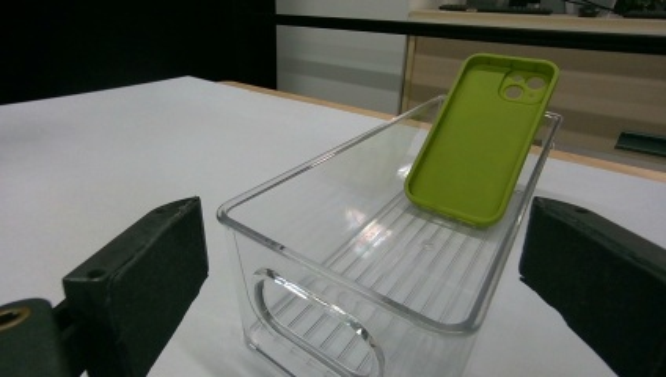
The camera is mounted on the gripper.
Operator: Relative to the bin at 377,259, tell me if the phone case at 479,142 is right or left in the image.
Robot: right
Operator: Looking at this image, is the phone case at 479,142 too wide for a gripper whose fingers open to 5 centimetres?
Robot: yes
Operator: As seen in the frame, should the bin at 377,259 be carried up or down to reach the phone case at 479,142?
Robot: up
